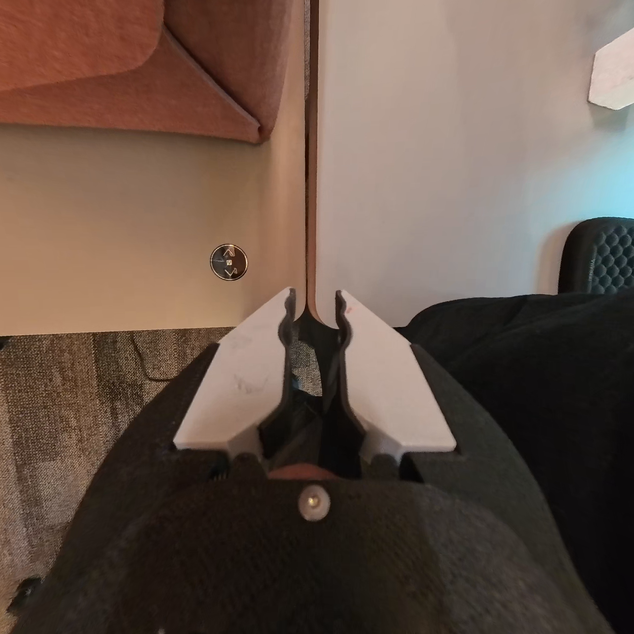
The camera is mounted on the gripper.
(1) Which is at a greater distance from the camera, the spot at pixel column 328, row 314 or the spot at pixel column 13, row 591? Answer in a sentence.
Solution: The more distant is the spot at pixel column 13, row 591.
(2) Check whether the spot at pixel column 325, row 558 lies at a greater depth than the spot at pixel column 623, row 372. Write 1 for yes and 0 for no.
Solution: 0
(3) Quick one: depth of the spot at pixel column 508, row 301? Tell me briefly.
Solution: 0.235 m or so.
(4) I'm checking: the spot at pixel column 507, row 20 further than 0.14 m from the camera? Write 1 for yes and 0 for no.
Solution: 1
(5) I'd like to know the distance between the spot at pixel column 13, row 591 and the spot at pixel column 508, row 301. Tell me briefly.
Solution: Just about 1.734 m.
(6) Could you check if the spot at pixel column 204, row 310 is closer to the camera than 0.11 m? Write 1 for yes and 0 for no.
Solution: 0
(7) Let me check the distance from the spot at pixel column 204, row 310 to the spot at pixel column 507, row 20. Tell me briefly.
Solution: Best guess: 0.409 m.
